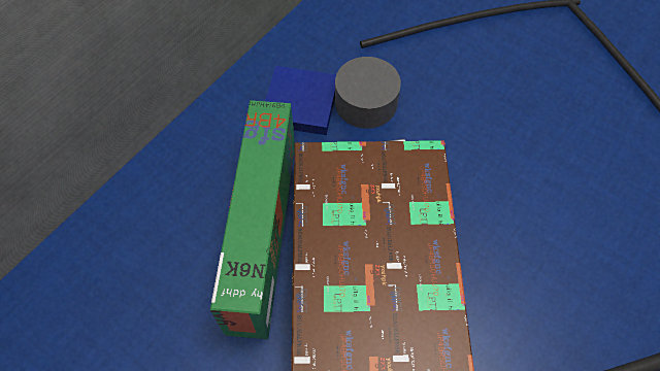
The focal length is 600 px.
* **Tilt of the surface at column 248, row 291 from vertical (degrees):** 90
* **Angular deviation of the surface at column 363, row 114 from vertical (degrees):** 0
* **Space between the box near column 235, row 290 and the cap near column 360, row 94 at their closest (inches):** 1.6
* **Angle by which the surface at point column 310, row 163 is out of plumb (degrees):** 90
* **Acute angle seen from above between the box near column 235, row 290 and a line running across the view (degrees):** 85
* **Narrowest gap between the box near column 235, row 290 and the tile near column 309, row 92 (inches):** 0.5
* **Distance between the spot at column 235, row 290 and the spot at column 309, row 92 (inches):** 6.6
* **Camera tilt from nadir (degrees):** 29
